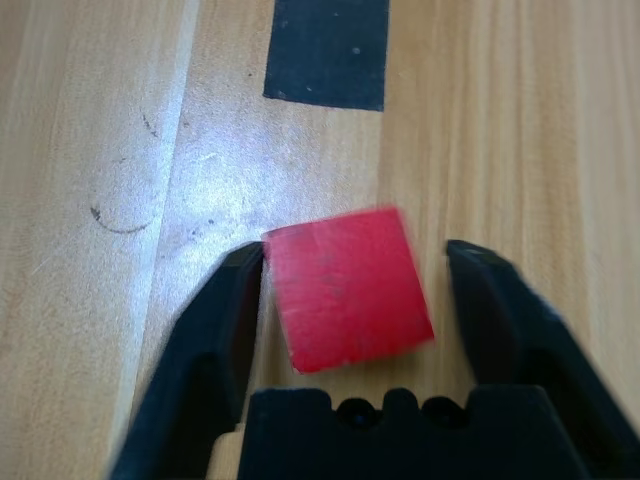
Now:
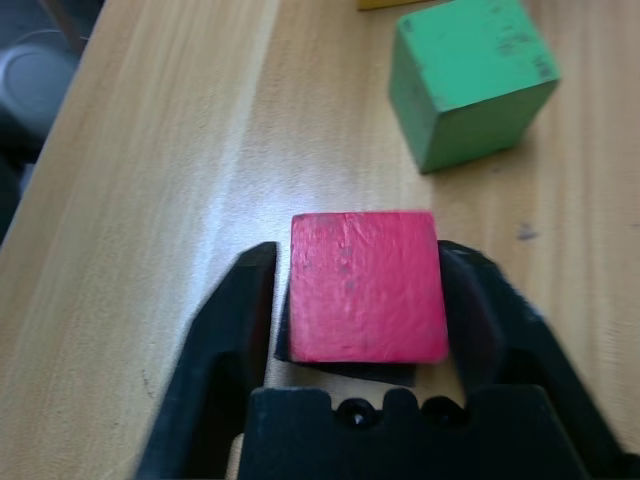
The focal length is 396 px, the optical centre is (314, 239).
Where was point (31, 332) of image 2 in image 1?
[24, 89]
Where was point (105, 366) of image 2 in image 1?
[107, 112]
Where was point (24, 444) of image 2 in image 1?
[38, 179]
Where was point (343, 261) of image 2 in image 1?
moved
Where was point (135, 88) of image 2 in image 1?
out of view
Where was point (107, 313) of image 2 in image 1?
[102, 69]
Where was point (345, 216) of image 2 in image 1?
moved
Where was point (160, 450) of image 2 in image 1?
on the gripper
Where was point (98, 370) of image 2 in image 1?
[101, 116]
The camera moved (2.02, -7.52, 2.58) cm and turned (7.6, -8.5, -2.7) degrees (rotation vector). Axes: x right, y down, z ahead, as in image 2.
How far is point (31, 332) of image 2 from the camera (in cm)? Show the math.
In image 1: (24, 89)
Lens distortion: small
With the camera's turn undone = (24, 89) rotated by (-7.6, 8.5, 2.7) degrees = (120, 146)
Disparity in y = 146 - 332 = -186 px
Pixels from centre = 146 - 239 = -93 px
Depth = (focal length * move down - pixels from centre * move ahead) / disparity = (396 * (-7.52) - (-93) * 2.58) / (-186) = (-2977.92 - (-239.94)) / (-186) = -2737.98 / (-186) = 14.7 cm
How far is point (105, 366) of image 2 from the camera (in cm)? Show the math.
In image 1: (107, 112)
Lens distortion: small
With the camera's turn undone = (107, 112) rotated by (-7.6, 8.5, 2.7) degrees = (187, 166)
Disparity in y = 166 - 366 = -200 px
Pixels from centre = 166 - 239 = -73 px
Depth = (focal length * move down - pixels from centre * move ahead) / disparity = (396 * (-7.52) - (-73) * 2.58) / (-200) = (-2977.92 - (-188.34)) / (-200) = -2789.58 / (-200) = 13.9 cm
